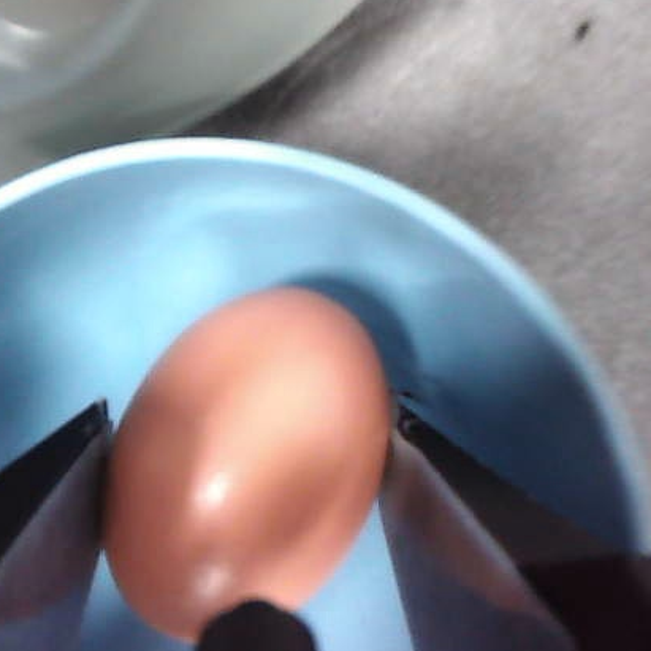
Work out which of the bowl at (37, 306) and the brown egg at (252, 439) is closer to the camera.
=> It looks like the brown egg is nearer.
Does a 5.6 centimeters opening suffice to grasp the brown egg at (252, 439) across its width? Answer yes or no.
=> yes
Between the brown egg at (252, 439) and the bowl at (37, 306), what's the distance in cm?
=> They're about 4.9 centimeters apart.
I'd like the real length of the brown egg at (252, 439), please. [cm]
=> Best guess, 5.7 centimeters.
